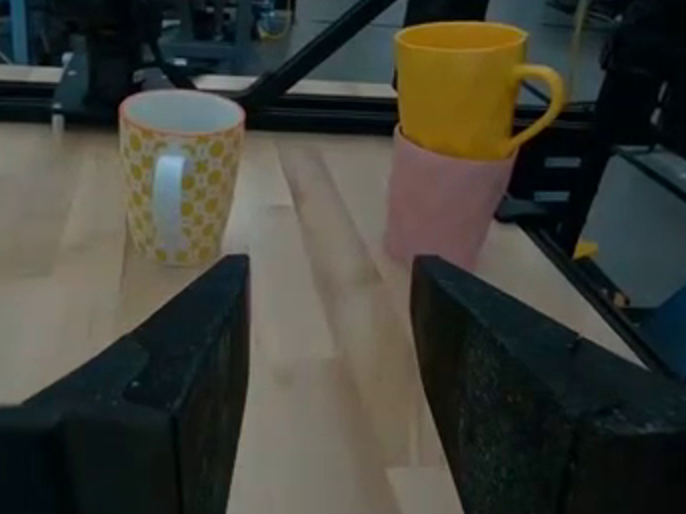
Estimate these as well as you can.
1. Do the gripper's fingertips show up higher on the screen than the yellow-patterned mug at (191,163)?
no
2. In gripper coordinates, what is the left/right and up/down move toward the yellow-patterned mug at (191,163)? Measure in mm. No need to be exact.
70 mm to the left, 77 mm down
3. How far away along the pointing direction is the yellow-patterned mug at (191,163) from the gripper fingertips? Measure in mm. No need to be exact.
~298 mm
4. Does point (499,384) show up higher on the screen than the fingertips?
no
